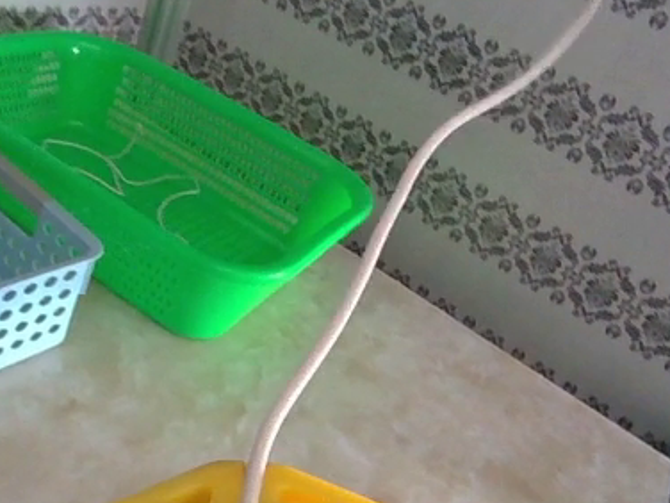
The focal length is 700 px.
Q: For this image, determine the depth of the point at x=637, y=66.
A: 657 millimeters
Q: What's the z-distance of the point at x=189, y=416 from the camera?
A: 465 millimeters
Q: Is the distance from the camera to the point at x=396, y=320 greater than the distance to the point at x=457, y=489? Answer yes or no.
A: yes
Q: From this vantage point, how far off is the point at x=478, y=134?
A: 738 millimeters
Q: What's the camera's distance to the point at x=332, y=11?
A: 774 millimeters
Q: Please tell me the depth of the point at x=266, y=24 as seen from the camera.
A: 816 millimeters
